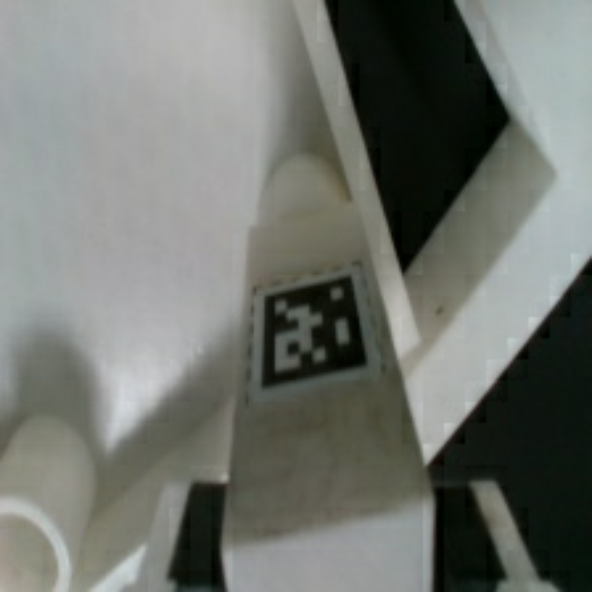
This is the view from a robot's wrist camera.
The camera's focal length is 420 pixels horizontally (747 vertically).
Given the spot at pixel (564, 469) and the spot at pixel (22, 292), the farther one from the lens is the spot at pixel (564, 469).
The distance of the spot at pixel (22, 292) from the spot at pixel (463, 461) is about 16.7 centimetres.
Between the spot at pixel (572, 363) and the spot at pixel (447, 299), the object deeper in the scene is the spot at pixel (572, 363).
The spot at pixel (463, 461) has a depth from the camera of 17.3 centimetres.
Checking the spot at pixel (77, 199) against the spot at pixel (477, 416), the farther from the camera turns out to be the spot at pixel (477, 416).
Going straight from the spot at pixel (447, 299) to the spot at pixel (77, 199) covers 11.5 centimetres.
